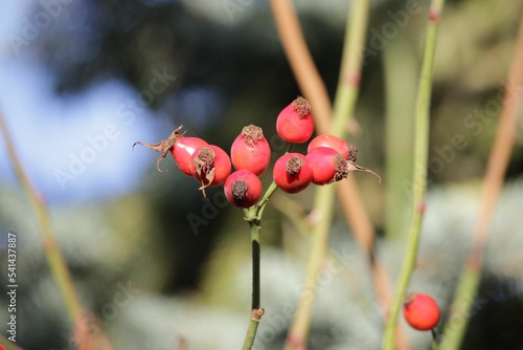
(1) What's the camera-distance offset of pixel (343, 118) beyond pixel (300, 106)?
Solution: By about 12.6 cm.
(2) distance camera the dried brown sepal near (163, 146)
Solution: About 31.7 cm.
(3) Is the red rosehip near (251, 150) more than 70 cm from where the picture was taken? True or false?
Solution: False
